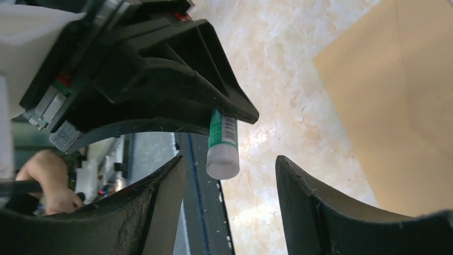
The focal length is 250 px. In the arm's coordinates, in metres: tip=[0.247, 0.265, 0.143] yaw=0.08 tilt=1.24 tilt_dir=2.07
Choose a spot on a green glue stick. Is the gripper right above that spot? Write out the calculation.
Green glue stick: pixel (222, 154)
Going straight down, the gripper lands at: (230, 160)
Gap right in the image: about 0.002 m
Gap up in the image: about 0.004 m
Image right, in the arm's axes = (cos(yaw), sin(yaw)) = (cos(0.08), sin(0.08)) = (0.997, 0.080)
Image up, in the arm's axes = (-sin(yaw), cos(yaw)) = (-0.080, 0.997)
Move = gap right * image right + gap up * image up = 0.002 * (0.997, 0.080) + 0.004 * (-0.080, 0.997) = (0.002, 0.004) m
Target = tip + move = (0.247, 0.265) + (0.002, 0.004) = (0.249, 0.269) m
Distance to move = sqrt(0.002^2 + 0.004^2) = 0.004 m
Lined up (within 0.02 m)? 0.004 < 0.02, so yes
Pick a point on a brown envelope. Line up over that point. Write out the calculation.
Brown envelope: pixel (397, 67)
Going straight down, the gripper lands at: (230, 160)
Gap right in the image: about 0.059 m
Gap up in the image: about 0.077 m
Image right, in the arm's axes = (cos(yaw), sin(yaw)) = (cos(0.08), sin(0.08)) = (0.997, 0.080)
Image up, in the arm's axes = (-sin(yaw), cos(yaw)) = (-0.080, 0.997)
Move = gap right * image right + gap up * image up = 0.059 * (0.997, 0.080) + 0.077 * (-0.080, 0.997) = (0.053, 0.081) m
Target = tip + move = (0.247, 0.265) + (0.053, 0.081) = (0.300, 0.346) m
Distance to move = sqrt(0.053^2 + 0.081^2) = 0.097 m
Lined up before the move (within 0.02 m)? 0.097 >= 0.02, so no
